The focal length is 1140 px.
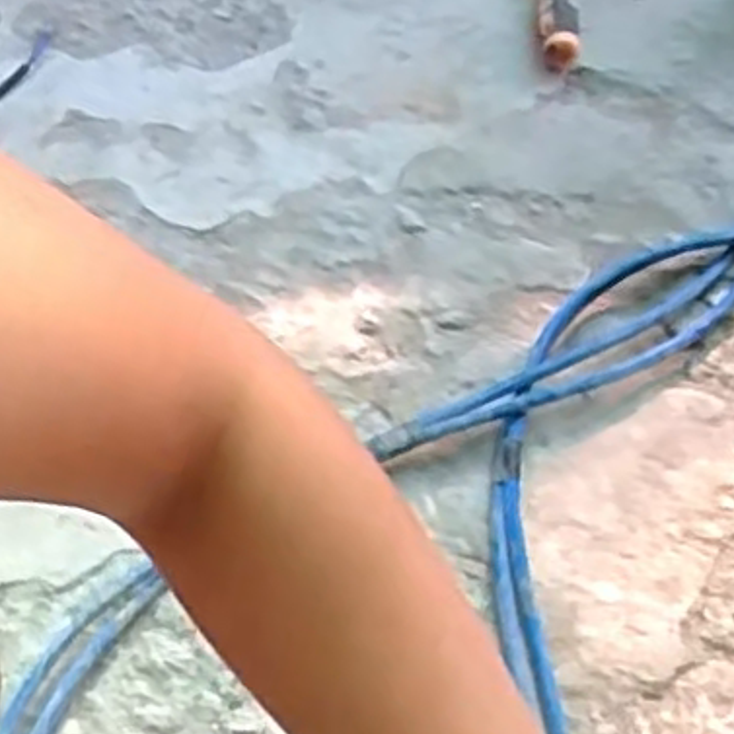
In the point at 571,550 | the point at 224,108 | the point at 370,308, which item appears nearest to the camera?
the point at 571,550

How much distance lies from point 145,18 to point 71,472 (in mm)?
661

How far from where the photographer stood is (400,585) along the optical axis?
310mm

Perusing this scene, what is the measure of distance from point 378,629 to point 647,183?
0.558 m

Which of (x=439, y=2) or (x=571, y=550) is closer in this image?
(x=571, y=550)

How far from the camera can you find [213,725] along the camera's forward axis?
1.925ft

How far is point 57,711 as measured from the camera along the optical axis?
0.583m

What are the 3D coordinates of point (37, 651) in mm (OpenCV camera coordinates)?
(-178, 154, 604)

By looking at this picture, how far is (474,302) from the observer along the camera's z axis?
73.6 centimetres

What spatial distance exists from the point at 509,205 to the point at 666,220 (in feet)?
0.341

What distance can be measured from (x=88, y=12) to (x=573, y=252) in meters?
0.410

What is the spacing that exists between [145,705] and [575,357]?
0.322 m

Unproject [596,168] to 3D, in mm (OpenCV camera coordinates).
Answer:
(158, -138, 802)

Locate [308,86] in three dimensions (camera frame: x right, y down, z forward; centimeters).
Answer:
(-4.3, -20.3, 82.2)

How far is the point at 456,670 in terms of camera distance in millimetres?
316

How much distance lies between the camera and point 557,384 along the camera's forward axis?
2.232ft

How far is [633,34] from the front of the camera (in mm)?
871

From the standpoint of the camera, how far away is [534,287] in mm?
745

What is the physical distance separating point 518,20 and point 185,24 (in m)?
0.255

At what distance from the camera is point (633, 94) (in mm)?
844

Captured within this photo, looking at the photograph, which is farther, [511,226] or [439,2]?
[439,2]

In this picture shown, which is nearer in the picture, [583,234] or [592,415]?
[592,415]

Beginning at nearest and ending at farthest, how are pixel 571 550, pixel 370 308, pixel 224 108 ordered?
pixel 571 550
pixel 370 308
pixel 224 108
